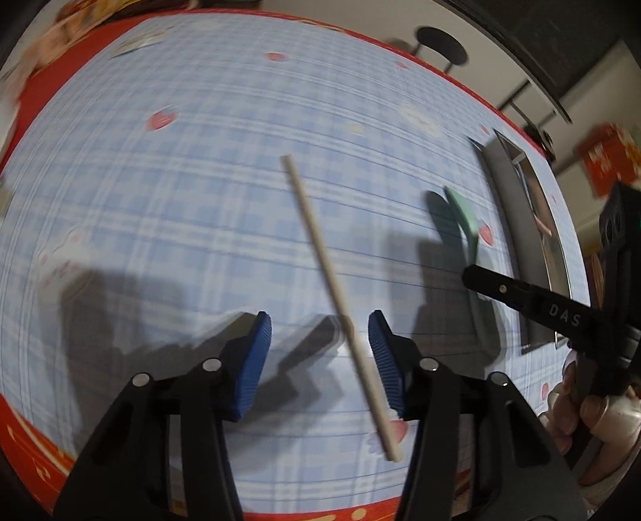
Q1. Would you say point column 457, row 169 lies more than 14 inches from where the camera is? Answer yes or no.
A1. No

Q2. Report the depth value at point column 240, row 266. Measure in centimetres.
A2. Roughly 13.4 centimetres.

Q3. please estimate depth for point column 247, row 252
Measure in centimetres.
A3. Roughly 13.8 centimetres from the viewpoint.

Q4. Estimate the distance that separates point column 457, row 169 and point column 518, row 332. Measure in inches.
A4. Estimated: 7.4 inches.

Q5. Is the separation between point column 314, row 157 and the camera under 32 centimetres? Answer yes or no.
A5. Yes

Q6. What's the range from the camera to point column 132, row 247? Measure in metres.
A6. Depth: 0.117 metres.

